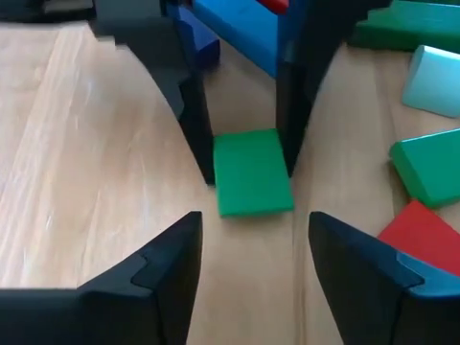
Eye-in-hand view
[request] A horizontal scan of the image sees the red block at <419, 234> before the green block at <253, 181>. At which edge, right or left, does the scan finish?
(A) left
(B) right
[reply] (A) left
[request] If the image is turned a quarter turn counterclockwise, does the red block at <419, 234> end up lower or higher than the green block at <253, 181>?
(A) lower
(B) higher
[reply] (B) higher
